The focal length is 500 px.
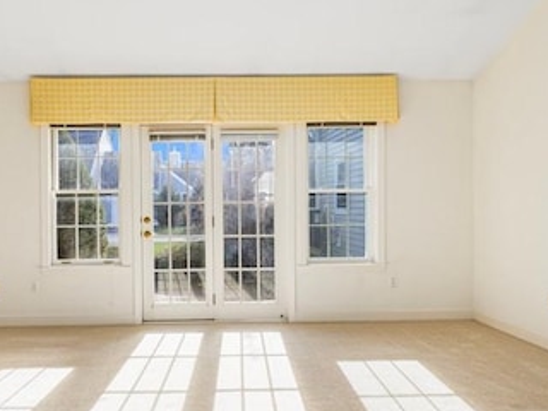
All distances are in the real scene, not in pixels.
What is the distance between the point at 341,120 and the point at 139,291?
2522 millimetres

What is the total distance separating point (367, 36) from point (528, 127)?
4.89 feet

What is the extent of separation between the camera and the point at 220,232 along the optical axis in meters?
4.90

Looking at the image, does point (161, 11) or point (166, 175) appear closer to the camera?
point (161, 11)

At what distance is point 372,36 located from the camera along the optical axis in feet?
14.5

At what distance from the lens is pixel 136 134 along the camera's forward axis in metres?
4.71

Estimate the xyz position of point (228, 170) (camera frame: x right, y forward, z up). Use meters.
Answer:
(-0.47, 4.94, 0.34)

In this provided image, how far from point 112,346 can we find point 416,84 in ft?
12.1

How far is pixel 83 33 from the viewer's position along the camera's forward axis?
399 cm

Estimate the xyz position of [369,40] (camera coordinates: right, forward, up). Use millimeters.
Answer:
(782, 4452, 1404)

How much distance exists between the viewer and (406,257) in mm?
5049

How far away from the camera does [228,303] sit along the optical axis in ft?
16.1

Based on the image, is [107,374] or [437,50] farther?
[437,50]

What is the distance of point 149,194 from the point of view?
188 inches

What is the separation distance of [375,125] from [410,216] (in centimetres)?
94

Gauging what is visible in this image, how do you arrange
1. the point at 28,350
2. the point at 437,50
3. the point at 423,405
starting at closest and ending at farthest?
the point at 423,405, the point at 28,350, the point at 437,50

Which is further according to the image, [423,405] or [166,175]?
[166,175]

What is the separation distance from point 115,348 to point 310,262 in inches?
80.2

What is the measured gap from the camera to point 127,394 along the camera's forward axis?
114 inches

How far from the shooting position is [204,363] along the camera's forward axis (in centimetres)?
353

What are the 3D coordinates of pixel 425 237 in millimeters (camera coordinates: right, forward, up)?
(1428, 5079, -310)

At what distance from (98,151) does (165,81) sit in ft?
3.07

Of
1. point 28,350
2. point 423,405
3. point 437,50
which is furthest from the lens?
point 437,50
